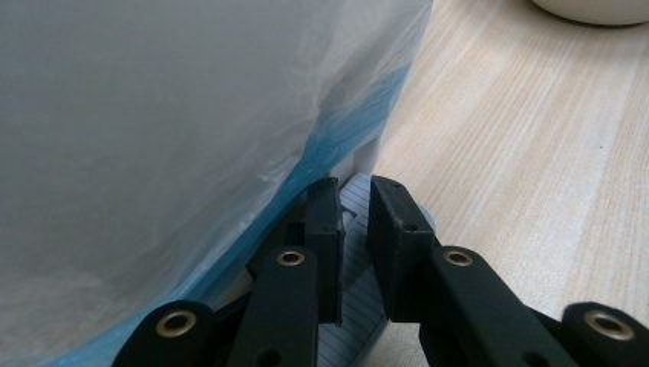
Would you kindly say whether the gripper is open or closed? The gripper is slightly open, with a narrow gap between its fingers.
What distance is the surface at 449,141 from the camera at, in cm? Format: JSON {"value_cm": 15.1}
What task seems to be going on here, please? Possibly handling a translucent plastic bag
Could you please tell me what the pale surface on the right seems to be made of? Wood or wood-look laminate
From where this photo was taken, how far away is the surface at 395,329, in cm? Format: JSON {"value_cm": 9.2}
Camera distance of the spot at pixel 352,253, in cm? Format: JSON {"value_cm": 9.8}
